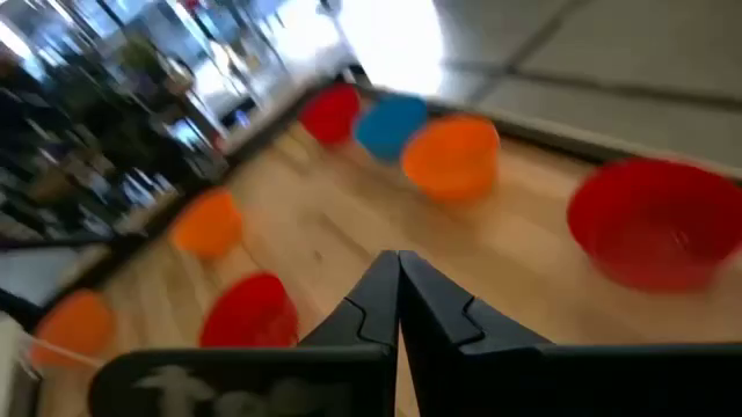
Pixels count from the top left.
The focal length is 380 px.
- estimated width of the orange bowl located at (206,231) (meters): 0.103
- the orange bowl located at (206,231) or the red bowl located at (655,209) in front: red bowl
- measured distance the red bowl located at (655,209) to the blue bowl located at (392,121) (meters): 0.375
